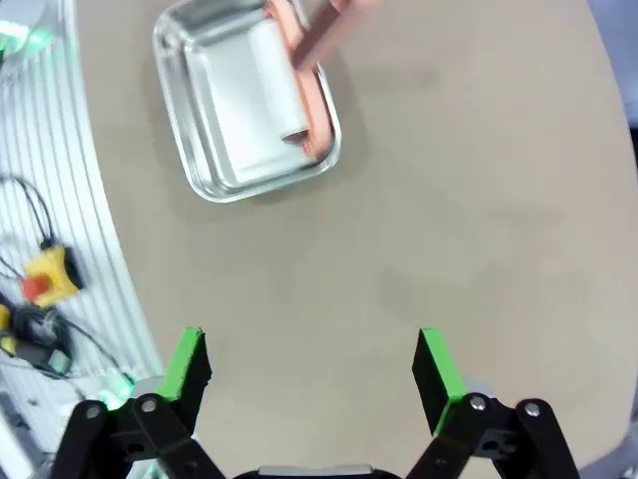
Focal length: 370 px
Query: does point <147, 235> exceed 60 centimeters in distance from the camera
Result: No.
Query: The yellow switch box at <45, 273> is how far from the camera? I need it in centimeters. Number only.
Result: 45.5
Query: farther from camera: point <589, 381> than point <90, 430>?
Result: Yes.
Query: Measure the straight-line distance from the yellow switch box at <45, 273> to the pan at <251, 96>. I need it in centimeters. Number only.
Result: 41.8
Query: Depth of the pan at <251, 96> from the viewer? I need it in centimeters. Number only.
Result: 33.0
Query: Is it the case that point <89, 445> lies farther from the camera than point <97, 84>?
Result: No.
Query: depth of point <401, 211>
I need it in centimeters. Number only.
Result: 34.2
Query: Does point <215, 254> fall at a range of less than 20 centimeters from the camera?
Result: No.
